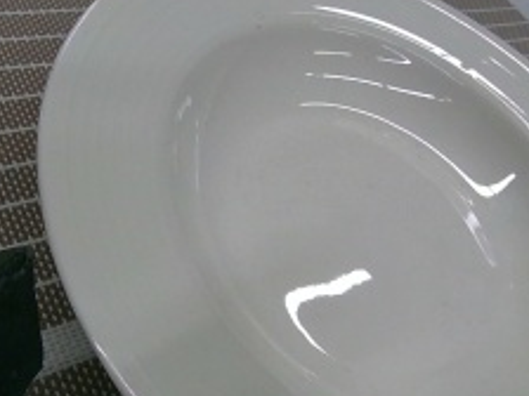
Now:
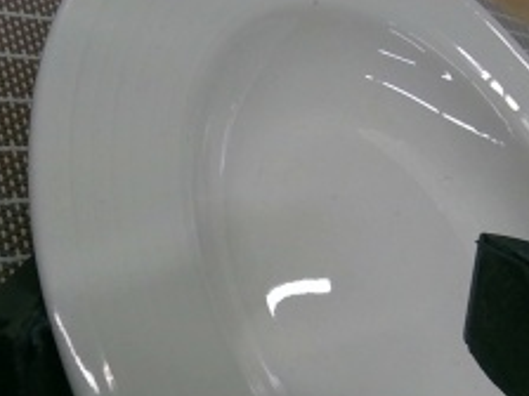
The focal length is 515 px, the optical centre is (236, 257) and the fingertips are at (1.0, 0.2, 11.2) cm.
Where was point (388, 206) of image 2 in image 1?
[363, 179]
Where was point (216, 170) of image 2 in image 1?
[193, 187]
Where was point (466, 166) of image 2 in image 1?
[433, 129]
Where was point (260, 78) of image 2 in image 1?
[220, 95]
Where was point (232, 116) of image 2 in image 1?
[198, 133]
